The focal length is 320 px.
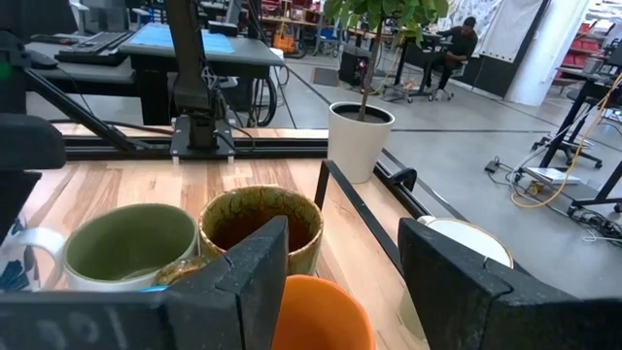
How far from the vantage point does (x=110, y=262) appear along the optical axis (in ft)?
0.970

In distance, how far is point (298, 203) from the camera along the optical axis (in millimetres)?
303

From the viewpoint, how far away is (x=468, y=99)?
5591mm

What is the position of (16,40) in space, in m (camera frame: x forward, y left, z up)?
(0.200, 0.192, 0.087)

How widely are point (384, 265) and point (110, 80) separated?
0.913m

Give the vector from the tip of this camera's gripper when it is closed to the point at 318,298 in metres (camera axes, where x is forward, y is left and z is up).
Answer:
(0.128, 0.009, -0.074)

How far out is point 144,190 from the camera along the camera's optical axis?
0.547 m

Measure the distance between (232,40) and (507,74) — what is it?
562.1 centimetres

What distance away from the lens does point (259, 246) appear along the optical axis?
0.266 ft

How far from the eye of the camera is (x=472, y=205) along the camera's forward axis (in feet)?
8.071

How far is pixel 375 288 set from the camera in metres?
0.427

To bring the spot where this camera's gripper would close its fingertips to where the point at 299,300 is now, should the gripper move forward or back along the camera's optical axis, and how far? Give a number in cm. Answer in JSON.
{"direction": "forward", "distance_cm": 13.0}

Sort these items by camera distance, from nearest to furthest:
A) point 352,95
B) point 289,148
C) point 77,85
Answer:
point 289,148 → point 77,85 → point 352,95

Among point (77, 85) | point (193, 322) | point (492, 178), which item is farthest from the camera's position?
point (492, 178)

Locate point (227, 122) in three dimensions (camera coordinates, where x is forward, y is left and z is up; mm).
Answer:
(714, 201, 123)

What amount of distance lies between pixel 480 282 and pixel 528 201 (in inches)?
123.17

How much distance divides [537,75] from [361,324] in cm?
625.6

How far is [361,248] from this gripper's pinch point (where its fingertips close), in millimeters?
402

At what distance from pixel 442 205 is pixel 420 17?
6.838ft

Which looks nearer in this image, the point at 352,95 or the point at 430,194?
the point at 430,194

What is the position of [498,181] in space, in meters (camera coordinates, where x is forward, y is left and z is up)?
(2.907, -1.690, -0.047)

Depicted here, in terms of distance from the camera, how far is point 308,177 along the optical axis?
2.179 feet

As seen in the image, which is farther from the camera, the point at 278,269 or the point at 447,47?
the point at 447,47

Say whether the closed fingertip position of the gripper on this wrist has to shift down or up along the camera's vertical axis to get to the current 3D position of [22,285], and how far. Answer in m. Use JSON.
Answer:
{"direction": "down", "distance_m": 0.060}

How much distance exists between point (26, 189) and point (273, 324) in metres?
0.207

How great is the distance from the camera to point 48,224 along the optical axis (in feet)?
1.456

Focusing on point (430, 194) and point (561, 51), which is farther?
point (561, 51)
